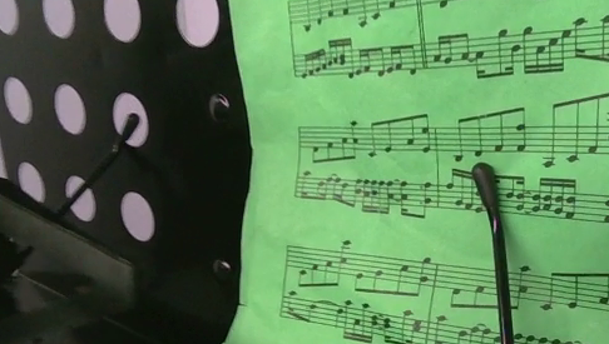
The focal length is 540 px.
Find the distance between the sheet near [594, 213] and the camera. Answer in millimetres. Digits only.

118

Depth-wise, which is further back, the spot at [605, 249] or the spot at [437, 93]?

spot at [437, 93]

How much more depth does the spot at [46, 163] have than the spot at [148, 265] in millimetres? Digits only.

40

Let me check the distance from the spot at [523, 197] to the sheet near [594, 213]. Answer in millimetres. Digits only.

18

I need to know: is the spot at [545, 106] over 170 mm from the camera? Yes or no?

no

From the viewpoint of this shot, is the spot at [500, 61] under 300 mm away? Yes or no?

yes

need distance the spot at [437, 93] to the spot at [545, 106]
Answer in millimetres. Digits only.

29

The spot at [523, 197] — depth in millimetres? Digits only.

130

